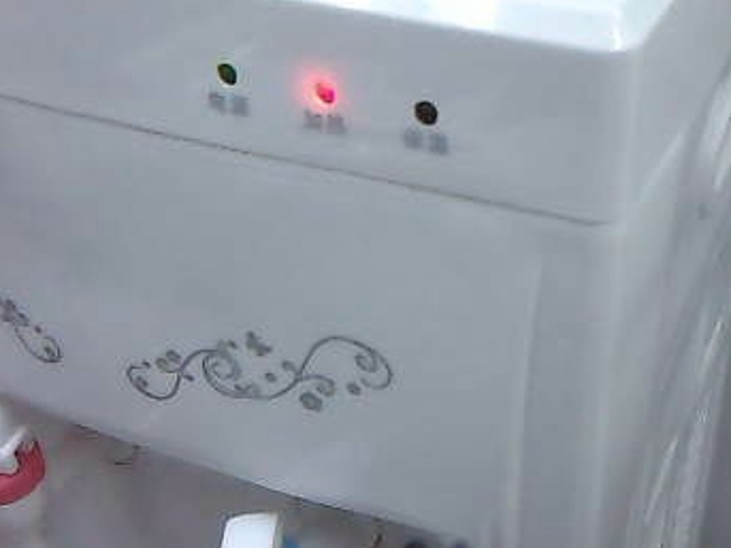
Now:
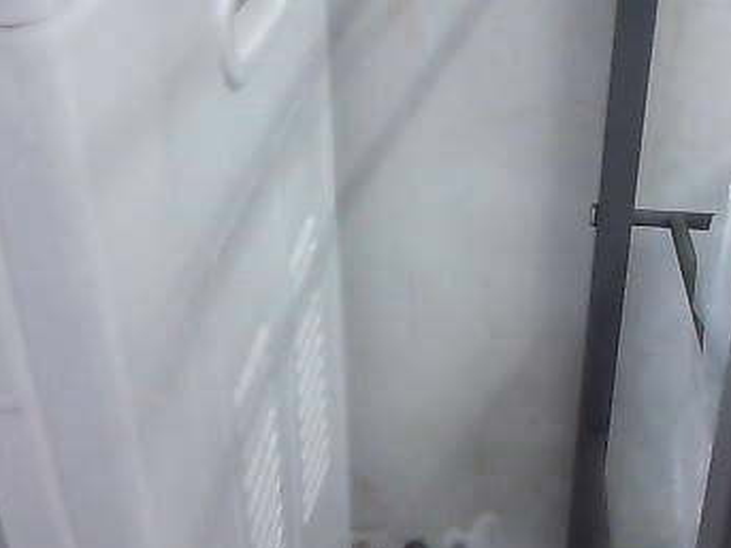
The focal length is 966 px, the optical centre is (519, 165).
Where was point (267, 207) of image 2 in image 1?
[697, 324]
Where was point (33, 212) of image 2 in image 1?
[561, 382]
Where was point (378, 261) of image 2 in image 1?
out of view
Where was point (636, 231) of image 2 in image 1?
out of view
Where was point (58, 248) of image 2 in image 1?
[573, 417]
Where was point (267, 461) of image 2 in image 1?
out of view
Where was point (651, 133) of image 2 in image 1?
out of view
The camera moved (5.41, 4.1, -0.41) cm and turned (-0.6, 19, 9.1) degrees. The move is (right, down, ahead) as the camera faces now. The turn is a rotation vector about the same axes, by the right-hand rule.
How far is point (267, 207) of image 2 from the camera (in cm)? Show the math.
In image 1: (697, 324)
Lens distortion: small
Corrected for the turn = (697, 324) rotated by (0.6, -19, -9.1) degrees = (397, 308)
Shift in x = 397 - 267 = 130 px
Pixels from centre = 397 - 519 = -122 px
Depth = (focal length · move right - pixels from centre · move ahead) / shift = (966 · 5.41 - (-122) · (-0.41)) / 130 = (5226.06 - 50.02) / 130 = 5176.04 / 130 = 39.8 cm
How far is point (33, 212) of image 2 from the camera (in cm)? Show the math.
In image 1: (561, 382)
Lens distortion: small
Corrected for the turn = (561, 382) rotated by (0.6, -19, -9.1) degrees = (270, 395)
Shift in x = 270 - 33 = 237 px
Pixels from centre = 270 - 519 = -249 px
Depth = (focal length · move right - pixels from centre · move ahead) / shift = (966 · 5.41 - (-249) · (-0.41)) / 237 = (5226.06 - 102.09) / 237 = 5123.97 / 237 = 21.6 cm
